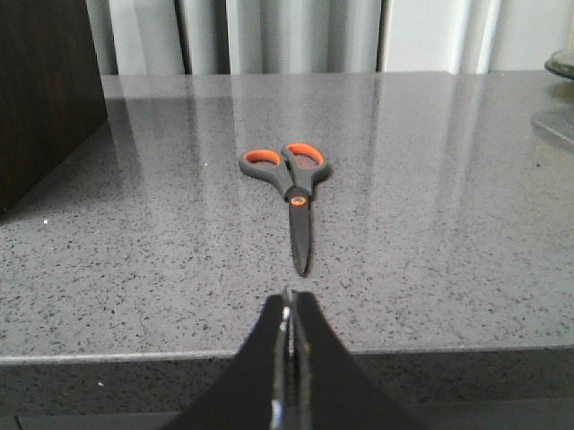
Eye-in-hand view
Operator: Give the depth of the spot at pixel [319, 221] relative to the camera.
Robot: 31.5 centimeters
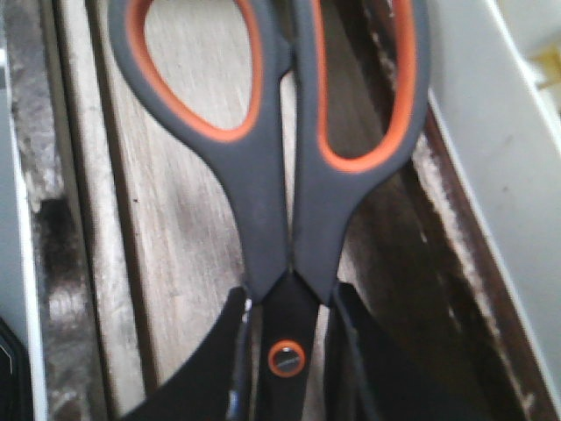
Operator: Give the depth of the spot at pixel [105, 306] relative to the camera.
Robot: 11.8 centimeters
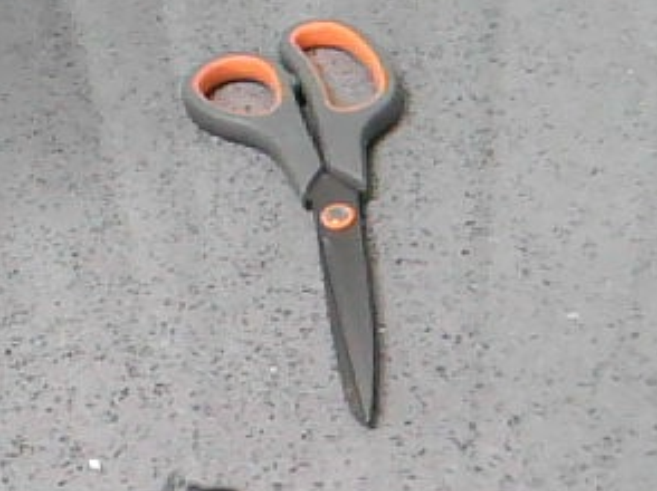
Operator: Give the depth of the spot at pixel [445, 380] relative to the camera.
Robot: 31.6 centimeters
